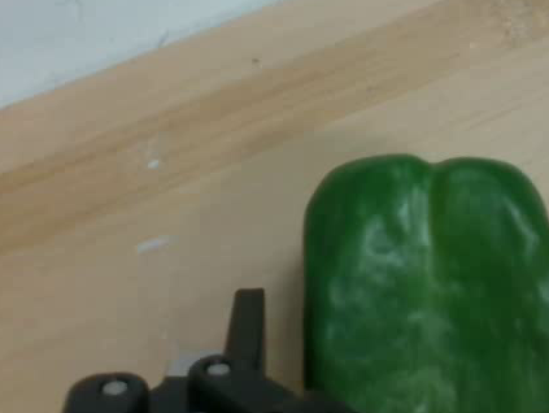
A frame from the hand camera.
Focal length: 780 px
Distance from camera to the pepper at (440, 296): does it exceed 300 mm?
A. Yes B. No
B.
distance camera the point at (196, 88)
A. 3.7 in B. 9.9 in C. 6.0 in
B.
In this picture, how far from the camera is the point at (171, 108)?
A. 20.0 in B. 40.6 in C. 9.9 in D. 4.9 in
C.
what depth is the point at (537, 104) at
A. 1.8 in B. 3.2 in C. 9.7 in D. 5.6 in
C.
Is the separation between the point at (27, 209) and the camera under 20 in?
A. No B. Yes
B.
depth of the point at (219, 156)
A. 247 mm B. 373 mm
A.
